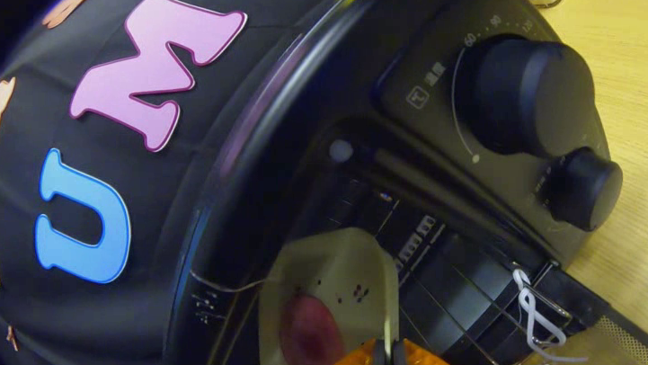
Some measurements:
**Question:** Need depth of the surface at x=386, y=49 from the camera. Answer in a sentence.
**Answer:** Its depth is about 6 cm.

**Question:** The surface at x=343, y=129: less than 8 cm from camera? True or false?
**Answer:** True.

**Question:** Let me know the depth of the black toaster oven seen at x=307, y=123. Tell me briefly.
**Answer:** Depth: 6 cm.

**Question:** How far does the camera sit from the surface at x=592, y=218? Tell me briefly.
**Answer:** Depth: 8 cm.

